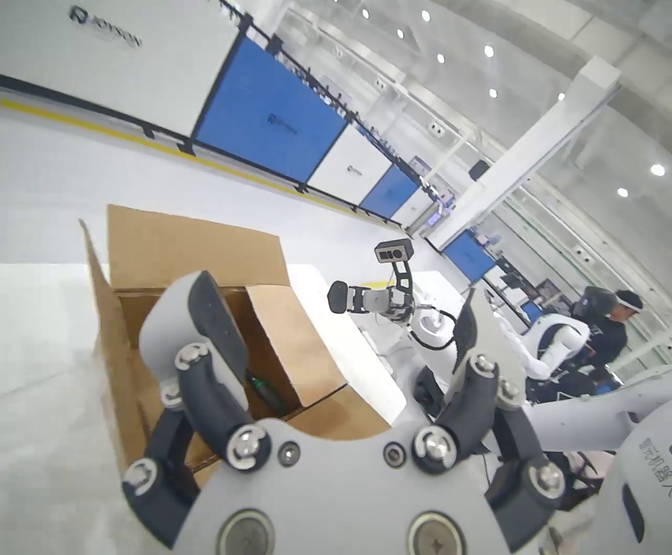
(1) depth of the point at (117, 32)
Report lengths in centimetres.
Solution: 136.6 centimetres
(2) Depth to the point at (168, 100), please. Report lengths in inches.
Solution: 71.5 inches
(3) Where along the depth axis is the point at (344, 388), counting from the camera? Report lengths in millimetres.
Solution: 442 millimetres
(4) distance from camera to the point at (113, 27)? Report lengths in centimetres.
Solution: 133.2 centimetres
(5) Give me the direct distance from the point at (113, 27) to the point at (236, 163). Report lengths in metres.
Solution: 1.374 metres
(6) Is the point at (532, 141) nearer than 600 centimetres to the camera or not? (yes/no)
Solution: yes
